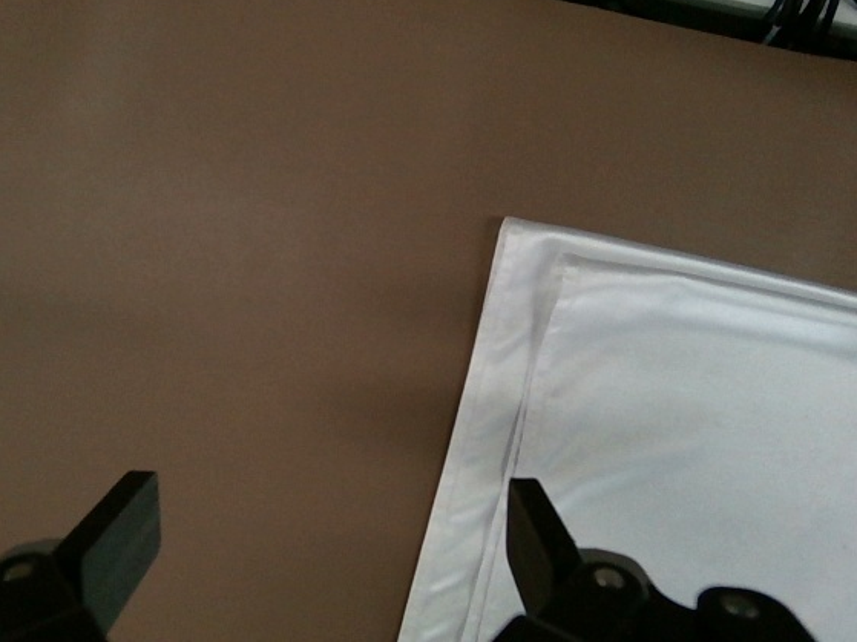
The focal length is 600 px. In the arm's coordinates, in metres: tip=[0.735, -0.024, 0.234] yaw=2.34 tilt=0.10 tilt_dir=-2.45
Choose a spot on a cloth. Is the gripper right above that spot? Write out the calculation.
Cloth: pixel (670, 388)
Where the gripper would land: (354, 379)
Error right in the image: about 0.210 m
Error up in the image: about -0.011 m
Image right, in the arm's axes = (cos(yaw), sin(yaw)) = (cos(2.34), sin(2.34)) = (-0.696, 0.718)
Image up, in the arm's axes = (-sin(yaw), cos(yaw)) = (-0.718, -0.696)
Move = error right * image right + error up * image up = 0.210 * (-0.696, 0.718) + (-0.011) * (-0.718, -0.696) = (-0.138, 0.158) m
Goal = tip + move = (0.735, -0.024) + (-0.138, 0.158) = (0.597, 0.134) m
Length of the move = sqrt((-0.138)^2 + 0.158^2) = 0.210 m
Lined up (within 0.02 m)? 0.210 >= 0.02, so no
